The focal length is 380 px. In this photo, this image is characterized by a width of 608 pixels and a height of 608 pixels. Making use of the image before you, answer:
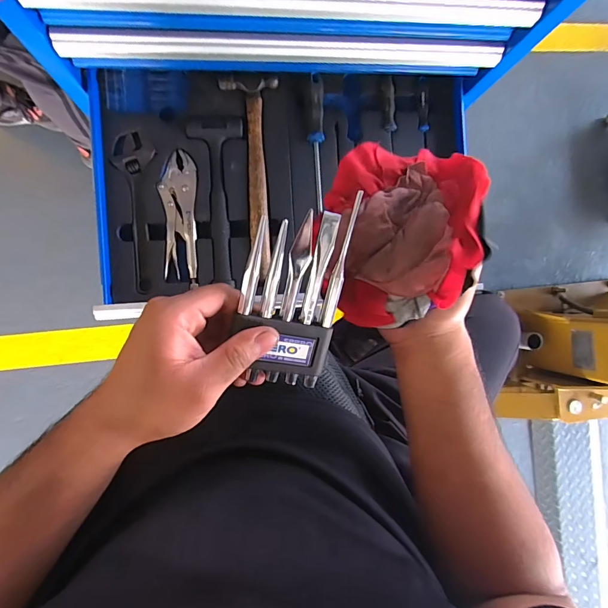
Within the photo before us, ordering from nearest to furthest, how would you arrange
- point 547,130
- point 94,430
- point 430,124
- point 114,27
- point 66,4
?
point 94,430
point 66,4
point 114,27
point 430,124
point 547,130

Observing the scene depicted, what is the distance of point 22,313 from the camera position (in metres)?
1.466

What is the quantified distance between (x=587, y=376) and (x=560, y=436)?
390mm

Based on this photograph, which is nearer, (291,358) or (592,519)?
(291,358)

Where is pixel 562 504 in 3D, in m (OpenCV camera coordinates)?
(0.959, 0.746, 1.425)

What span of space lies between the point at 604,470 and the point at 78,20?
201.4cm

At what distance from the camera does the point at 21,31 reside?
0.459 m

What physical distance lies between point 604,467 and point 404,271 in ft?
5.658

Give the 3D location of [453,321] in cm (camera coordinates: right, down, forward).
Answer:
(11.8, 1.4, 30.2)

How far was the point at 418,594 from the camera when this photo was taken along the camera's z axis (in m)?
0.223

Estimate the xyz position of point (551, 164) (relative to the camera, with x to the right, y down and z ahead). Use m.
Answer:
(0.906, -0.509, 1.404)

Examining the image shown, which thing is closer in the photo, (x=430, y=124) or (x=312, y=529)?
(x=312, y=529)

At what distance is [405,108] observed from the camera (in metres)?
0.665

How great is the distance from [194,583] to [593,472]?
1788 mm

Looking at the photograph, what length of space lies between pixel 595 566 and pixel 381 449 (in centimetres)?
174.7

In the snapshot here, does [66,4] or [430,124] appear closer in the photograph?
[66,4]

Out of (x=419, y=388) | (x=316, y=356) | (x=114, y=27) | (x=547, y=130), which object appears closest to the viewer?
(x=316, y=356)

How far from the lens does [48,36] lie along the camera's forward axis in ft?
1.591

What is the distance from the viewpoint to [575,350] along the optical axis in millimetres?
1191

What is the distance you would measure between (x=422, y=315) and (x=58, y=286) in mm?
1602

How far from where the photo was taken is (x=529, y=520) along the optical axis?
0.993ft

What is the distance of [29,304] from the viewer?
148.0cm

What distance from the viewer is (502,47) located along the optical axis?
1.847 feet
